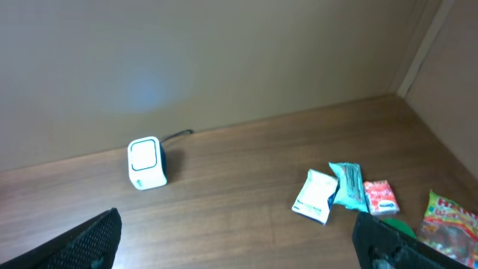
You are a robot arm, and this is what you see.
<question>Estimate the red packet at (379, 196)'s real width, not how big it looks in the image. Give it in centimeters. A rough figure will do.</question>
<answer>6</answer>
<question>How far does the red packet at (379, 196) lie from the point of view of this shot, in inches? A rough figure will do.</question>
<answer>21</answer>
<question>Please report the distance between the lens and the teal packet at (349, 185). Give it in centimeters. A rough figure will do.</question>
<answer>56</answer>
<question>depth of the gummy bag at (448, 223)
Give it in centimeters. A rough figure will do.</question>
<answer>49</answer>
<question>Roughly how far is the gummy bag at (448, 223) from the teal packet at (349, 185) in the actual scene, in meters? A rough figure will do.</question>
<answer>0.20</answer>
